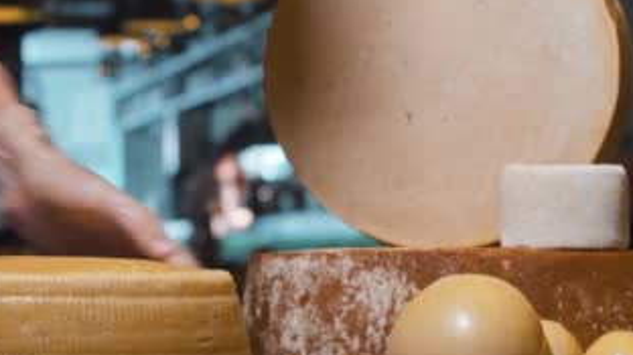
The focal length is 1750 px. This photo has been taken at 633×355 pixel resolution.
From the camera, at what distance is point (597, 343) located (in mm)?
1252

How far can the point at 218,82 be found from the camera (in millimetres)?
19464

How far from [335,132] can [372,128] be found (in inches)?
1.4

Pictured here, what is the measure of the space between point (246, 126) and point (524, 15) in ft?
43.4

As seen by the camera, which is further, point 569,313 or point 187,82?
point 187,82

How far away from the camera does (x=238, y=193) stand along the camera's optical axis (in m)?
10.9

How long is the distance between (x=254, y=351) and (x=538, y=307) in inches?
9.7

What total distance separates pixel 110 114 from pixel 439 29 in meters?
28.5

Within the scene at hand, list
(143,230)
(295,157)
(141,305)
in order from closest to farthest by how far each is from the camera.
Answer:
(141,305) < (143,230) < (295,157)

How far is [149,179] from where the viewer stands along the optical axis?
1079 inches

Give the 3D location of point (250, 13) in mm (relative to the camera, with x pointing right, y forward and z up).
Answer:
(-545, 14496, 1359)

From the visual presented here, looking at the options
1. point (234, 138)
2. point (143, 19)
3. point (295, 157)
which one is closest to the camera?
point (295, 157)

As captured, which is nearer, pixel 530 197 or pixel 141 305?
pixel 141 305

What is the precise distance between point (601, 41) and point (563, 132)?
8 centimetres

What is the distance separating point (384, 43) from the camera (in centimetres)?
144

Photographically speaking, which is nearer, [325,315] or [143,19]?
[325,315]

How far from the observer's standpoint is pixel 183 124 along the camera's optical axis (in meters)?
22.3

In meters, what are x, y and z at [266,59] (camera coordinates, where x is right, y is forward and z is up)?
(-0.04, 1.50, 0.10)

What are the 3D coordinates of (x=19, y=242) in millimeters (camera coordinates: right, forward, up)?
(-770, 4525, -168)

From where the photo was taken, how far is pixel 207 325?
1.00 metres

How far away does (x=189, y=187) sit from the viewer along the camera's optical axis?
9878 millimetres

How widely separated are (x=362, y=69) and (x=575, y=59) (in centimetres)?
17

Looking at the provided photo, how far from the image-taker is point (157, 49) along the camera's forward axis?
590 inches
